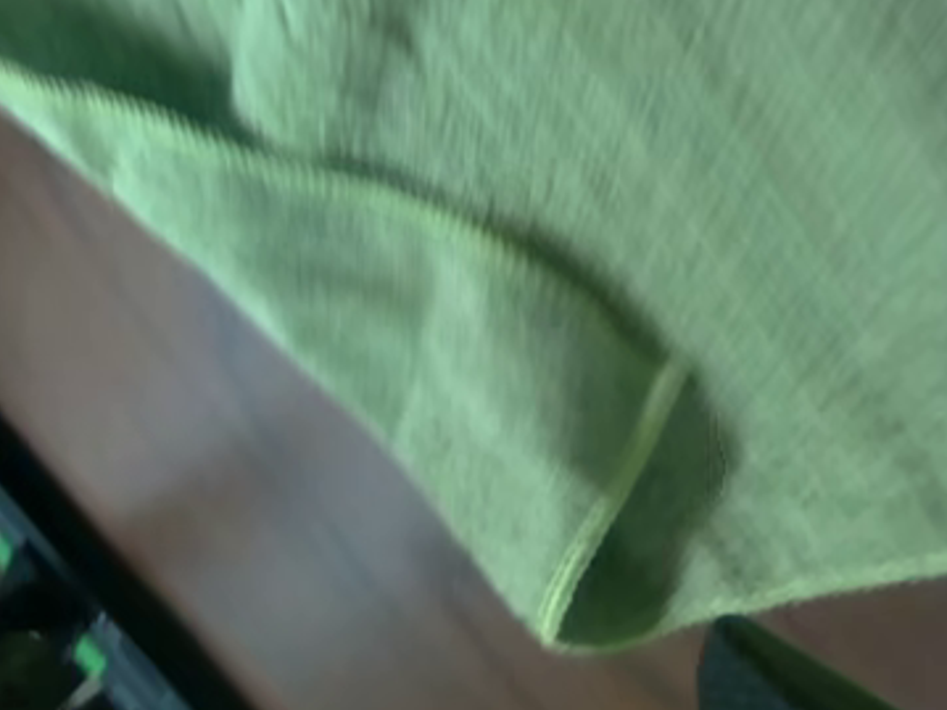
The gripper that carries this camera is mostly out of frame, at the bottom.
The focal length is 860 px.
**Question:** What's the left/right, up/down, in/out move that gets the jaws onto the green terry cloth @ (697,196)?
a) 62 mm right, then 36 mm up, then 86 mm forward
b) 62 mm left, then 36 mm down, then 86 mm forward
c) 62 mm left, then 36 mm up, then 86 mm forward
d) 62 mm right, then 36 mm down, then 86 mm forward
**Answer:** a) 62 mm right, then 36 mm up, then 86 mm forward

